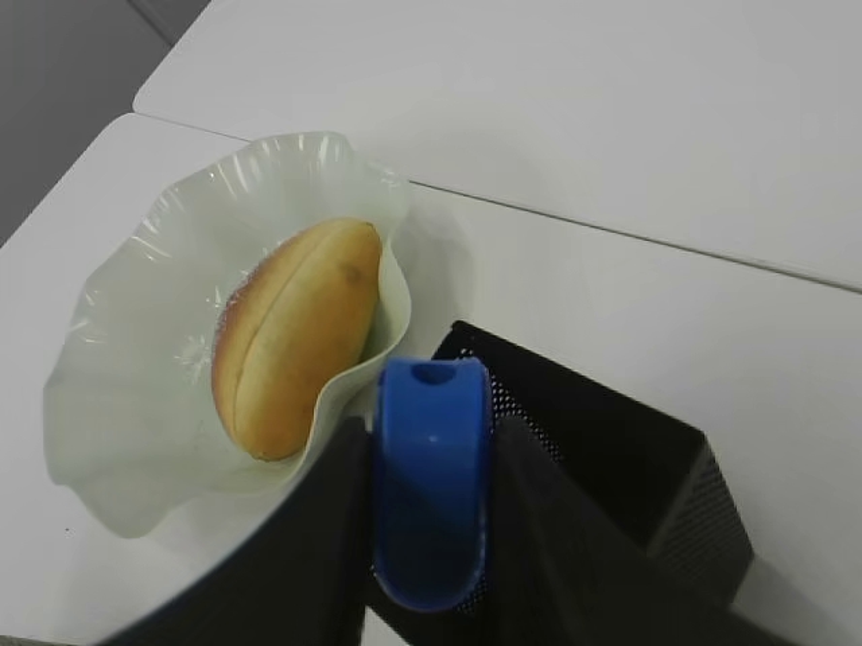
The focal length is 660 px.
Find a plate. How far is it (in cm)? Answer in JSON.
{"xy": [139, 443], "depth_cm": 34.5}
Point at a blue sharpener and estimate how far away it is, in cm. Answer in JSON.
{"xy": [433, 420], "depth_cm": 10.5}
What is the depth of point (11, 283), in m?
0.56
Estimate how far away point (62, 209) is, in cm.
58.8
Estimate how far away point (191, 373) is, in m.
0.38
